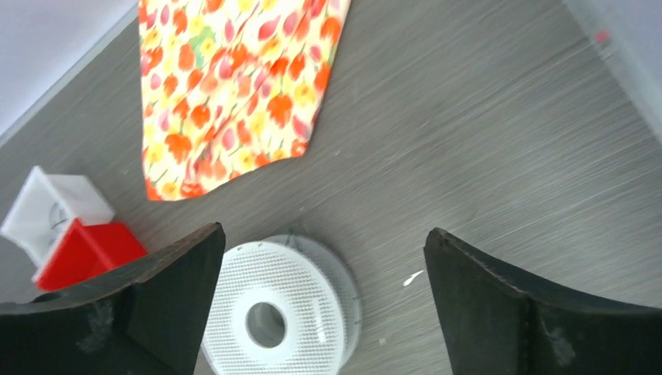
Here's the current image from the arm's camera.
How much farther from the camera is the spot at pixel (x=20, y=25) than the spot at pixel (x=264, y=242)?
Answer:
12.3 cm.
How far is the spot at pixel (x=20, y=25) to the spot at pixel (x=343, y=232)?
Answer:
58.9 cm.
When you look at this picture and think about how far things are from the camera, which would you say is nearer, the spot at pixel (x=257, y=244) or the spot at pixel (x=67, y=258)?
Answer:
The spot at pixel (x=257, y=244).
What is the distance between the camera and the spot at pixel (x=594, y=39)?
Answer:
36.1 cm.
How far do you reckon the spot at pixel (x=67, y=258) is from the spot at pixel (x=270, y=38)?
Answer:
46.5 cm.
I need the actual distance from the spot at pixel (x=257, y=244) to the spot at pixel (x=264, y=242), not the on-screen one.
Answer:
0.9 cm.
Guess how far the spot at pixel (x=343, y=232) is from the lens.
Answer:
45.5 cm.
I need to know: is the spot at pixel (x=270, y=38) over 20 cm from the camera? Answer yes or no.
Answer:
Yes.
